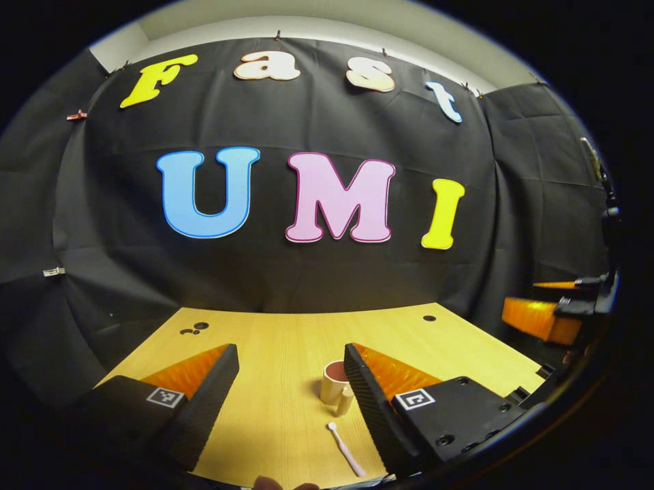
From the lens, the spot at pixel x=299, y=171 is about 640 mm away.
The distance from the camera to the cup at pixel x=334, y=384 is 311 mm.
The distance between the camera and the desk at pixel x=268, y=333 comes out to 601 mm.
The spot at pixel x=445, y=354 lies at roughly 496 mm from the camera.
Along the optical axis, the spot at pixel x=298, y=306 lies beyond the spot at pixel x=242, y=388 by 394 mm.
The spot at pixel x=400, y=338 sits 611 mm from the camera.
